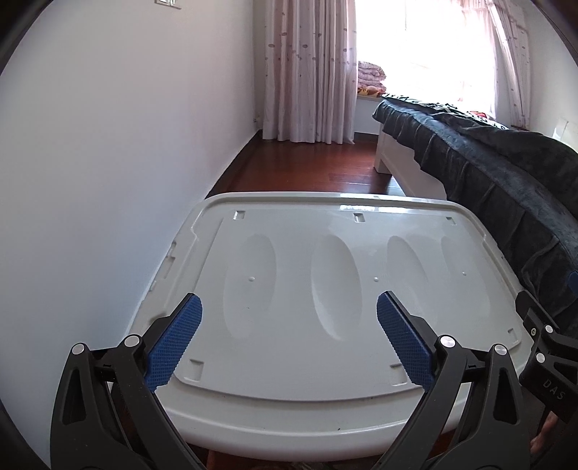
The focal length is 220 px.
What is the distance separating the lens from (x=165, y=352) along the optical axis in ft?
0.218

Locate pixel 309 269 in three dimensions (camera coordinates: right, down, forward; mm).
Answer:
(26, 49, 313)

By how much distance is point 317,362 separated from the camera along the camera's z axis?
209 mm

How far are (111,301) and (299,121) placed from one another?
1793 mm

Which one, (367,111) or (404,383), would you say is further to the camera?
(367,111)

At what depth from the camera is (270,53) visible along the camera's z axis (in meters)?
1.344

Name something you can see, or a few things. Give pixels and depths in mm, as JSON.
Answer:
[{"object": "large white plastic lid", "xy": [325, 289], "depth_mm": 286}, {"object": "white wall", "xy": [108, 163], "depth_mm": 385}]

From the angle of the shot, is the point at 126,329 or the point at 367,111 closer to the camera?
the point at 126,329

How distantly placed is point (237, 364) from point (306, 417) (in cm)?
9.2

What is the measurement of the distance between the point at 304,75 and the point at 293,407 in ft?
6.310

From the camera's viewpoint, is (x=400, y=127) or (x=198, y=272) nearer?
(x=198, y=272)

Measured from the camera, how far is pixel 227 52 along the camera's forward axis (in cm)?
91.8

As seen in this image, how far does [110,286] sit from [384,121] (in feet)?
4.685

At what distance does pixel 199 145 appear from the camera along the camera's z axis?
0.860 metres

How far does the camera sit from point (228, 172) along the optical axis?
124.0 cm

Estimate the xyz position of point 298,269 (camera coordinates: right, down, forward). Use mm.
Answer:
(11, 48, 313)

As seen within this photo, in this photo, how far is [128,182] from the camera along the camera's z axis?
47.2 cm

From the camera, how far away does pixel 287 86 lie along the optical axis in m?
1.524
